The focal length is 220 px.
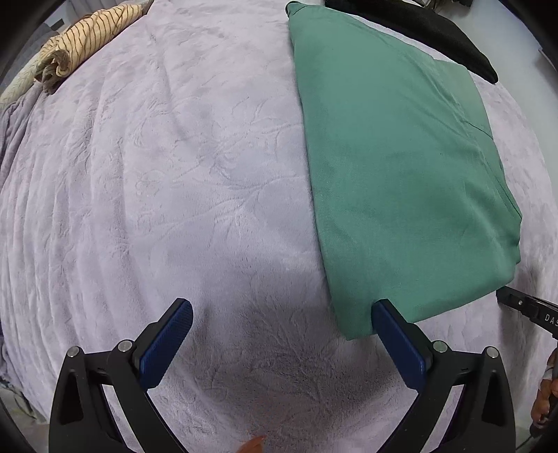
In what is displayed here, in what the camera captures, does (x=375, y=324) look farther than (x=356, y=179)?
No

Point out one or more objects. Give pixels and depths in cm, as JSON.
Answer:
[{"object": "lilac blanket", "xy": [156, 208], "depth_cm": 14.4}]

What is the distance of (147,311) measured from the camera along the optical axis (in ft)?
0.414

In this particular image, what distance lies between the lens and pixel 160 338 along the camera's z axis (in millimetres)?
73

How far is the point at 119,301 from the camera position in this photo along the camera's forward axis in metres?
0.127

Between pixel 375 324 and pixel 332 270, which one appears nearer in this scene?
pixel 375 324

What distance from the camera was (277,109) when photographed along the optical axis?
6.39 inches

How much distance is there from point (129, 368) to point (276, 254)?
108 mm

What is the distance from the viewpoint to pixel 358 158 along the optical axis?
0.144 meters

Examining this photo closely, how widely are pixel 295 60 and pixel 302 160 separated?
0.127 metres

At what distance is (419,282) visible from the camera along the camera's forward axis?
0.405ft

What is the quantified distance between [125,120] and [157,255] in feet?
0.525

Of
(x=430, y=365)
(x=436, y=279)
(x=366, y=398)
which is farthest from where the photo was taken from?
(x=436, y=279)

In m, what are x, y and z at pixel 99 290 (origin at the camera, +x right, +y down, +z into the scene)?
(-0.152, 0.045, 0.128)

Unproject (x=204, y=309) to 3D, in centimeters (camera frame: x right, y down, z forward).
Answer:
(-4.9, 4.7, 12.8)

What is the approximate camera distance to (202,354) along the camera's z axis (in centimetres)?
11.6

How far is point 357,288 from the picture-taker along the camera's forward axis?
0.419ft

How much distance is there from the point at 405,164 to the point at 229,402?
0.208 metres
